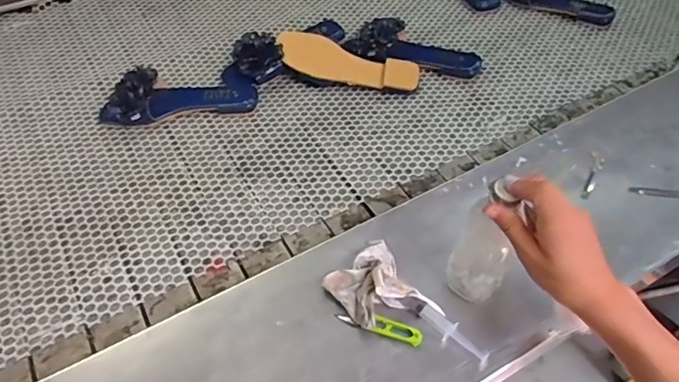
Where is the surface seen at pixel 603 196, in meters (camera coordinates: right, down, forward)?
(0.377, 0.009, 0.728)

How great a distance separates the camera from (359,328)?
594 millimetres

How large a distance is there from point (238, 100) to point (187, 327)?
424mm

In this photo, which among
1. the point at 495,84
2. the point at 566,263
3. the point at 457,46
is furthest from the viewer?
the point at 457,46

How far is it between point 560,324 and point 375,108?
0.461m

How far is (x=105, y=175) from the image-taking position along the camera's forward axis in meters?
0.792

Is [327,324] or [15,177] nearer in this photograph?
[327,324]

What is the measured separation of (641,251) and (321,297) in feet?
1.454

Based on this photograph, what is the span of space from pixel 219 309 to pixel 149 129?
0.391m

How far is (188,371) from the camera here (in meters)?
0.565

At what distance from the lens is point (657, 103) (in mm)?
815

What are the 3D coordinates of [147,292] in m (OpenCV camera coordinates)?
(-0.247, 0.131, 0.658)

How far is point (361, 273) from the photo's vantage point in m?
0.618

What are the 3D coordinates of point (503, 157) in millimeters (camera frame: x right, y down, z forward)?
(244, -50, 757)

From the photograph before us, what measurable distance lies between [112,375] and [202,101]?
486 millimetres

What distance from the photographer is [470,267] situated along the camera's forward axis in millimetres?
595

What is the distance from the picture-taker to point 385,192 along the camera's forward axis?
0.763m

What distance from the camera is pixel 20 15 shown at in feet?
3.499

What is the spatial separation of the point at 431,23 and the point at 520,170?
46.1cm

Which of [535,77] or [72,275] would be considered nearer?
[72,275]

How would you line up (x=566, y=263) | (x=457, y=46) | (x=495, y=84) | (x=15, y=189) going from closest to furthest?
(x=566, y=263)
(x=15, y=189)
(x=495, y=84)
(x=457, y=46)

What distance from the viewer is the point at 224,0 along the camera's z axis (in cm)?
112.6
